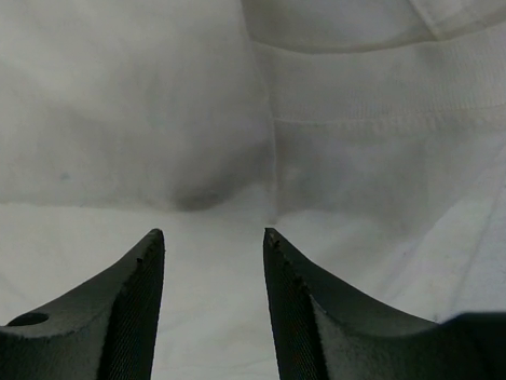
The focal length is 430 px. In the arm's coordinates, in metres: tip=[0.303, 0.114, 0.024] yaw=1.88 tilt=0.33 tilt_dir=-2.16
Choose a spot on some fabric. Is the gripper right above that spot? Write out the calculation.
Fabric: at (86, 80)
Going straight down, the gripper lands at: (223, 204)
Error right in the picture ≈ -0.045 m
Error up in the picture ≈ 0.048 m
Picture right, in the arm's axes = (cos(yaw), sin(yaw)) = (cos(1.88), sin(1.88)) = (-0.304, 0.953)
Picture up, in the arm's axes = (-sin(yaw), cos(yaw)) = (-0.953, -0.304)
Move = error right · picture right + error up · picture up = -0.045 · (-0.304, 0.953) + 0.048 · (-0.953, -0.304) = (-0.032, -0.057) m
New position = tip + move = (0.303, 0.114) + (-0.032, -0.057) = (0.271, 0.057) m
Length of the move = √((-0.032)² + (-0.057)²) = 0.065 m
Lined up (within 0.02 m)? 0.065 ≥ 0.02, so no
